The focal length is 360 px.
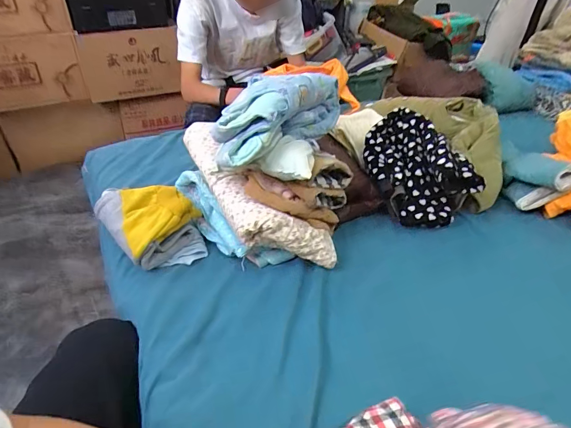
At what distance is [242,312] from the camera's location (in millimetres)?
584

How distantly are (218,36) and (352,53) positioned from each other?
1303 millimetres

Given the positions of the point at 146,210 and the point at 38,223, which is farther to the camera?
the point at 38,223

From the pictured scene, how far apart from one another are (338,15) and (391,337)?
240.6 cm

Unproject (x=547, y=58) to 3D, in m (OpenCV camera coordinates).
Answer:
(0.905, -0.543, 1.361)

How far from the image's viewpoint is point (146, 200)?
25.76 inches

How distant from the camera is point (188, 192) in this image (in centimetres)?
75.6

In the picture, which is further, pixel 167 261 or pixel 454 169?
pixel 454 169

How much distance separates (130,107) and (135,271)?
1.262 metres

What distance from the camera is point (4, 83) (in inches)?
55.90

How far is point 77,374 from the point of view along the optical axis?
53.4cm

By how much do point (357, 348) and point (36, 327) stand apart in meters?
0.989

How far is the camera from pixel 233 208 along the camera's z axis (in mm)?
607

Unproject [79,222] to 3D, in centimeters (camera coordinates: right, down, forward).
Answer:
(-86.3, 3.5, 145.3)

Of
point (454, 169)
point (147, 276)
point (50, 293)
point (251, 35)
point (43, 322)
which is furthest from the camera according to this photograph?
point (251, 35)

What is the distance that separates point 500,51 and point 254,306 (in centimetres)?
155.2

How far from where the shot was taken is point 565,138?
2.918 feet

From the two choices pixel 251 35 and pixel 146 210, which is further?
pixel 251 35

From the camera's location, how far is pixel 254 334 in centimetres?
54.8

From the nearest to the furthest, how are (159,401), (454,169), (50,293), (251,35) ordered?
(159,401) < (454,169) < (50,293) < (251,35)

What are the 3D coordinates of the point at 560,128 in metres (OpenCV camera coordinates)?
(0.628, -0.197, 0.904)

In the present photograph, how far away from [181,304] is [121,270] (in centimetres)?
14.0

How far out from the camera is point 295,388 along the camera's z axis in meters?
0.490
